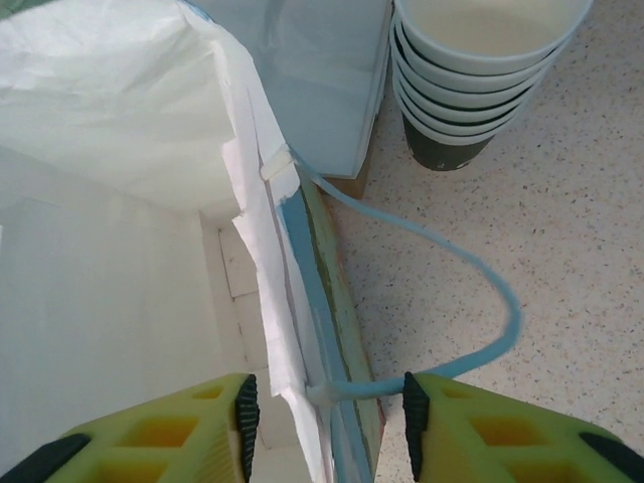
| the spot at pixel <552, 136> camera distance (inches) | 13.6 |
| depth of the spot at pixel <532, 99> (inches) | 13.9 |
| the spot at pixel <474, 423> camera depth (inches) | 2.7 |
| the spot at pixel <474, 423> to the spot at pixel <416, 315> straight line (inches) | 11.1 |
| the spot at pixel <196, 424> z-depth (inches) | 2.6 |
